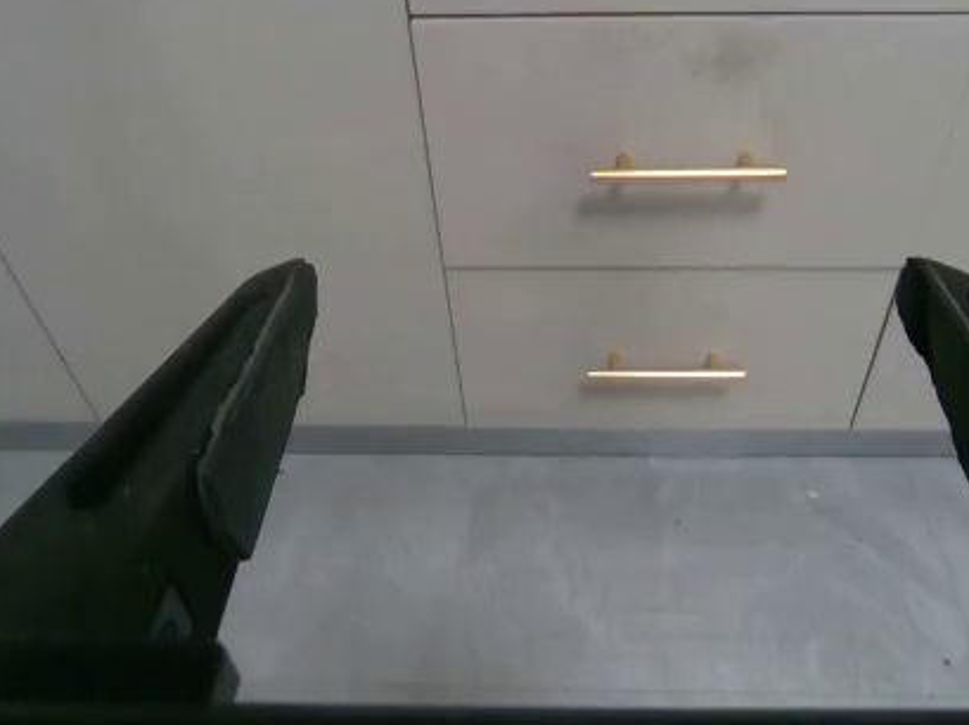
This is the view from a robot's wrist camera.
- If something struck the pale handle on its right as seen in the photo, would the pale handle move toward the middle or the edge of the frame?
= the middle
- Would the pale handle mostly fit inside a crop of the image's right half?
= yes
